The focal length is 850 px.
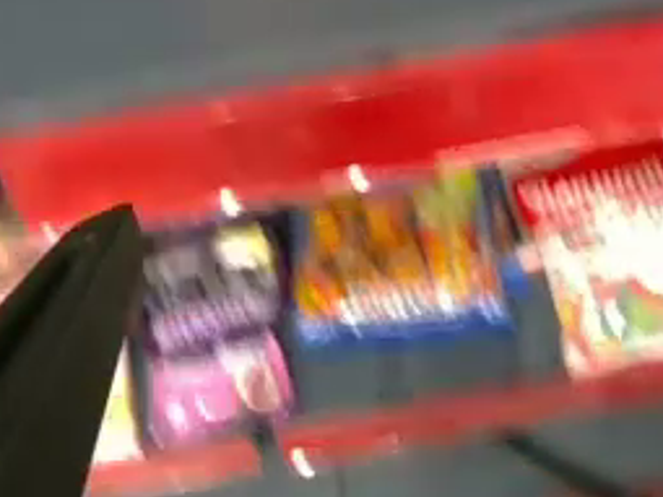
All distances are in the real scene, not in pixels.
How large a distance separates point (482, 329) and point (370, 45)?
1.327 feet

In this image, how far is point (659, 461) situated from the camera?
971 millimetres

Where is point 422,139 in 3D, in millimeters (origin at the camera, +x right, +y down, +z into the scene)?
(30, -35, 277)

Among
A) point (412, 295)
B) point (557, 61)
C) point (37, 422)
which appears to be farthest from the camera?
point (412, 295)

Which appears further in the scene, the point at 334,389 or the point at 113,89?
the point at 334,389

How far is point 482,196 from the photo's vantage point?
0.661 meters

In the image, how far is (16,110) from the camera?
10.89 inches

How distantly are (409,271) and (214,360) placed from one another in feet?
0.532

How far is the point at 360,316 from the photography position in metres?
0.634

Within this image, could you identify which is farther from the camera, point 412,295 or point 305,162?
point 412,295

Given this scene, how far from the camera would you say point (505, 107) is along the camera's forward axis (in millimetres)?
271

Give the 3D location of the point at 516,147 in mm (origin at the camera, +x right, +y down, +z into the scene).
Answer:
(61, -33, 279)

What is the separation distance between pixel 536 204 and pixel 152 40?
41.8cm

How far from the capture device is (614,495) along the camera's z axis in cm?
96.5

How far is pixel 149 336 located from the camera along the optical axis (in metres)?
0.686

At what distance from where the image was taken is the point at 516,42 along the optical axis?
261mm

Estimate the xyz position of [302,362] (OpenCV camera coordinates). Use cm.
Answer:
(-2.1, 8.8, 65.3)

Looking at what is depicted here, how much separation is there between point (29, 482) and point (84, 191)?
0.206 m

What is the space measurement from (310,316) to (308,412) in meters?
0.072

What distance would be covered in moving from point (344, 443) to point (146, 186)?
411mm

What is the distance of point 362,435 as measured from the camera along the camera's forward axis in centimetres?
64.9

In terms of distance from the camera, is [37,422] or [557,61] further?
[557,61]

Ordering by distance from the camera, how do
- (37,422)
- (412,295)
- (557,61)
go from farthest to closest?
(412,295)
(557,61)
(37,422)
